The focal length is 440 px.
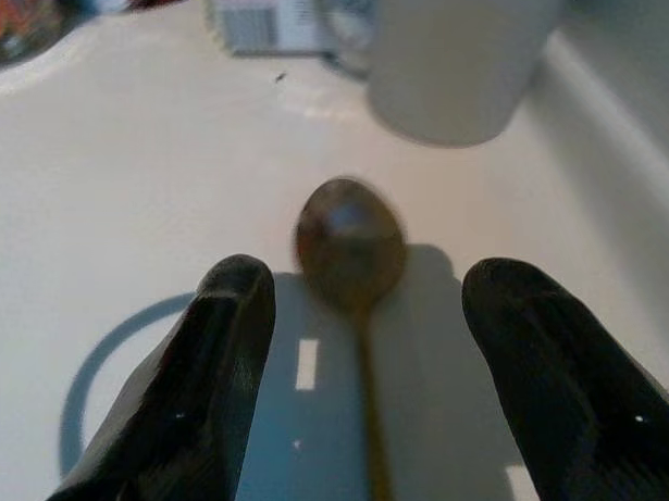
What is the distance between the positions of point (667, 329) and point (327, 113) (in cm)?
16.8

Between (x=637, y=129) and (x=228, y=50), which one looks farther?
(x=228, y=50)

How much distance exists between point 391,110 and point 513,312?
146mm

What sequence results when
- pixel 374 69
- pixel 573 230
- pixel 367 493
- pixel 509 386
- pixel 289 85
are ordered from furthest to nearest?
pixel 289 85 > pixel 374 69 > pixel 573 230 > pixel 367 493 > pixel 509 386

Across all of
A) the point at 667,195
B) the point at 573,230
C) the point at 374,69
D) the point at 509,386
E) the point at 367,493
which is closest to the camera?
the point at 509,386

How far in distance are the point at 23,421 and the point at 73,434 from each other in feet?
0.051

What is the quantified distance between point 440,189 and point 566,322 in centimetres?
12.3

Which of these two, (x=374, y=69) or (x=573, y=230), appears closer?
(x=573, y=230)

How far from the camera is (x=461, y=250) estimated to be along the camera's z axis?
0.165 m

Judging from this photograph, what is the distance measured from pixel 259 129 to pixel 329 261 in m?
0.089

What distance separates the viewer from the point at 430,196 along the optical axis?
185mm

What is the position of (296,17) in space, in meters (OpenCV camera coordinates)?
(-0.021, -0.126, 0.236)

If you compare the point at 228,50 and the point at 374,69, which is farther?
the point at 228,50

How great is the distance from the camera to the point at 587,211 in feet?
0.547

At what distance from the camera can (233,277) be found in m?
0.090

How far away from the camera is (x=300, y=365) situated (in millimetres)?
136

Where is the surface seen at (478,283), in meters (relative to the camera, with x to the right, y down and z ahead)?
(0.032, 0.007, 0.097)

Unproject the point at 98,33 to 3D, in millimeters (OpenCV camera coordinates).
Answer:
(-143, -132, 265)

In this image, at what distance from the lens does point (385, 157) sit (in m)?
0.203

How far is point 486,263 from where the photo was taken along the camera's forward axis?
99 millimetres

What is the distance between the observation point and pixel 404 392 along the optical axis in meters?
0.131

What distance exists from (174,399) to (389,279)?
0.103m

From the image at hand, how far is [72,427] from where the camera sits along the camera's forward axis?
0.406 feet
